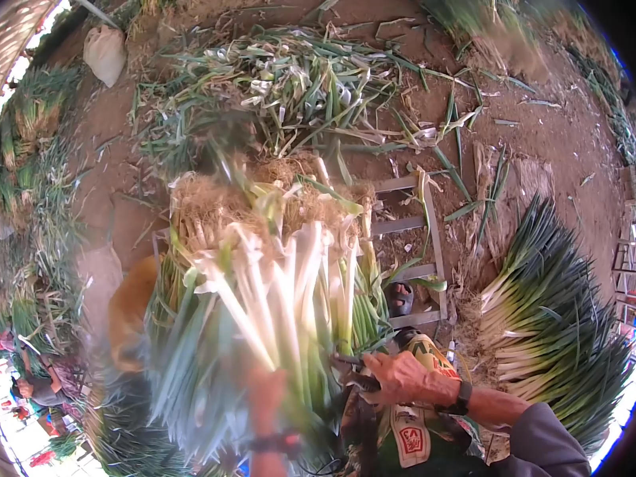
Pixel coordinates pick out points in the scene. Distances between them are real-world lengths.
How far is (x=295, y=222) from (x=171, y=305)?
435 mm

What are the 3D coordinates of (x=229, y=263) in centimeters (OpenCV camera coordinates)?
(-18.2, 5.1, 47.9)

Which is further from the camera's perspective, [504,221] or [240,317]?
[504,221]

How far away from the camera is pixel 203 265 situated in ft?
1.506

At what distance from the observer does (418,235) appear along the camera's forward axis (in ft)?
3.565

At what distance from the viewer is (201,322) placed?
54.3cm

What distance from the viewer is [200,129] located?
3.376ft

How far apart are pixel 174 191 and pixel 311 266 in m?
0.505

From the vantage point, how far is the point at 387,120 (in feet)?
3.568

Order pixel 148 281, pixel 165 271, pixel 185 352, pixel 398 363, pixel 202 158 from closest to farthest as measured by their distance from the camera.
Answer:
1. pixel 398 363
2. pixel 185 352
3. pixel 165 271
4. pixel 148 281
5. pixel 202 158

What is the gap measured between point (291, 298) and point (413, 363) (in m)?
0.288

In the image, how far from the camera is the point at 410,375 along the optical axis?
0.360 metres

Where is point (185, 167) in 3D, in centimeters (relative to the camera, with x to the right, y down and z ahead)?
(-68.2, -38.2, 110.5)

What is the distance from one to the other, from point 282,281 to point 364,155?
2.699 ft

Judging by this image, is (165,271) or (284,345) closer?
(284,345)

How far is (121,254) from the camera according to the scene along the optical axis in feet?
4.053

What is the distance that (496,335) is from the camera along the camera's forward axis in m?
0.804

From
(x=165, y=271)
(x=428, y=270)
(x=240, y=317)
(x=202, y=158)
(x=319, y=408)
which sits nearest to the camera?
(x=240, y=317)

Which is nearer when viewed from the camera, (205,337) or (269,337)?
(269,337)

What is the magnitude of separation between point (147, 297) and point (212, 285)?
66.5 centimetres

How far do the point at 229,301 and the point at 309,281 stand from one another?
0.601ft

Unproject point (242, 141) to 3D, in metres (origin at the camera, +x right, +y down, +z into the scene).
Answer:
(-0.342, -0.456, 1.043)

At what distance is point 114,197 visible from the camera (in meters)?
1.243
